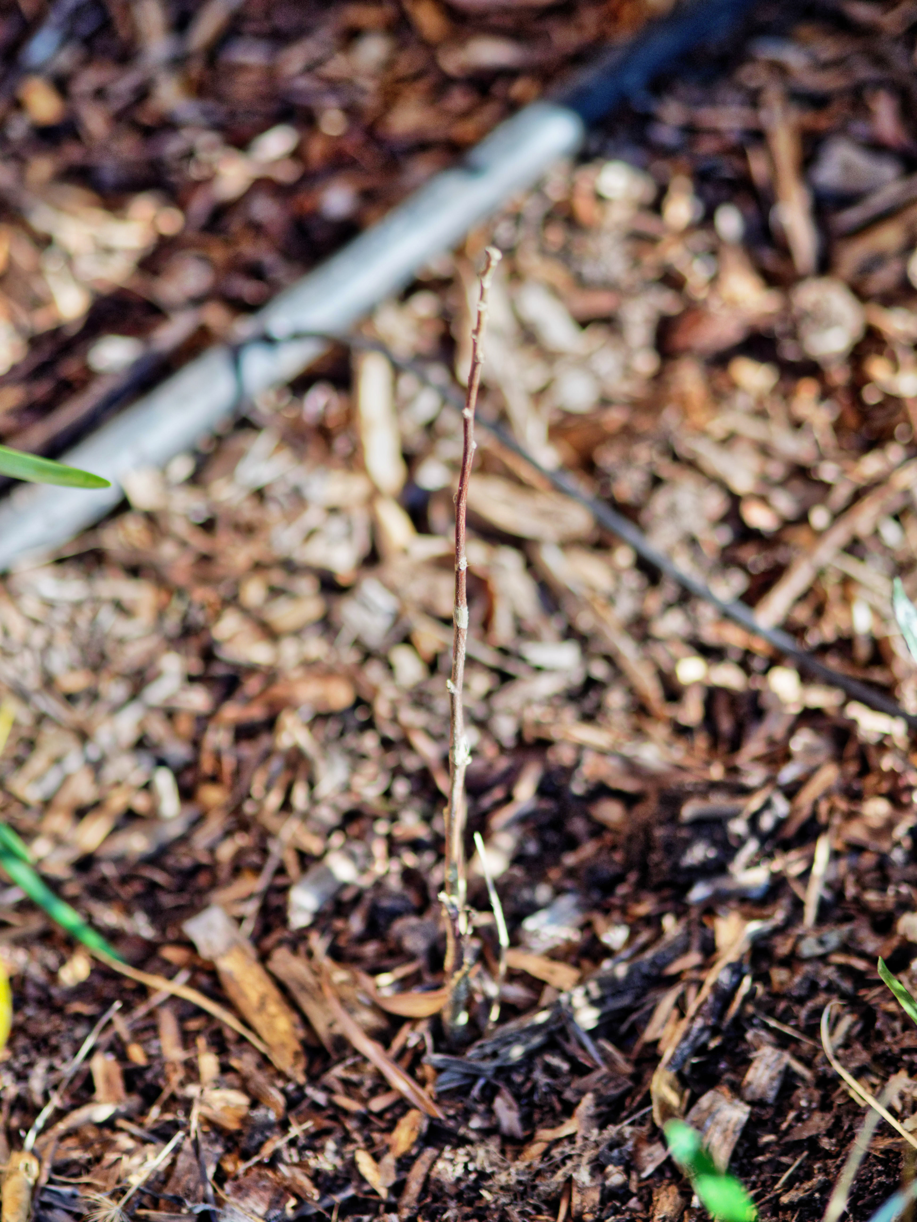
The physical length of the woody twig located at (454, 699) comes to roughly 26.0 cm.
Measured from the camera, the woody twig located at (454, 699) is 35.1 cm away.
